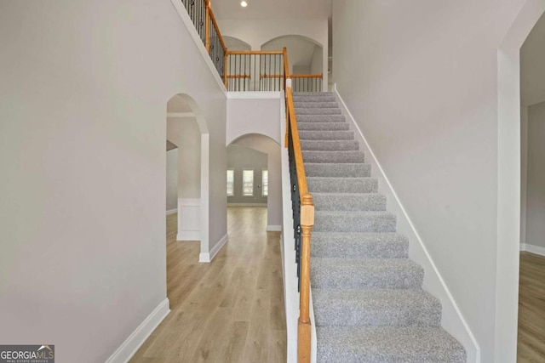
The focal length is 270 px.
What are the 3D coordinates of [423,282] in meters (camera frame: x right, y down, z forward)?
(1.22, 0.82, 2.14)

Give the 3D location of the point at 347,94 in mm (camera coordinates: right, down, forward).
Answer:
(1349, -1555, 4758)

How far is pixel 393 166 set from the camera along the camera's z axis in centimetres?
279

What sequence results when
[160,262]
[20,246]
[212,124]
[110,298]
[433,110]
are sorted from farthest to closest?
[212,124], [160,262], [433,110], [110,298], [20,246]

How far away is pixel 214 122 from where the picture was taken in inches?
178

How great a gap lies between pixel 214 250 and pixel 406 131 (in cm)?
351

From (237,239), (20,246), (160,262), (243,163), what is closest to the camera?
(20,246)

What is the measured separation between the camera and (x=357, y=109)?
13.5 ft

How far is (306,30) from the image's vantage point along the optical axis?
7.52 meters

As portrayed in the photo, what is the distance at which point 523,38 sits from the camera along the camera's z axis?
55.7 inches

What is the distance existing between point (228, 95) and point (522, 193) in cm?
591

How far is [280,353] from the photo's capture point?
6.65 feet

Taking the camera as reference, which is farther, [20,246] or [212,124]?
[212,124]

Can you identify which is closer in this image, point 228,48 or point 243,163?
point 228,48

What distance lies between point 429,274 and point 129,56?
9.21 ft

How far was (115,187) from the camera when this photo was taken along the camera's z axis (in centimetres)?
180

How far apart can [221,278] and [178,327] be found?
1219 mm

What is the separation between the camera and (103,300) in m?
1.67

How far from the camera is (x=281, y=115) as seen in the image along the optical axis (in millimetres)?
4582

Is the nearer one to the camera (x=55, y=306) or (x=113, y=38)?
(x=55, y=306)

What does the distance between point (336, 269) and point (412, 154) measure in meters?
1.24

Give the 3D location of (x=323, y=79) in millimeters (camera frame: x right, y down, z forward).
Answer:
(1487, -2998, 7797)

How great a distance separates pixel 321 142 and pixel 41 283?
11.0ft
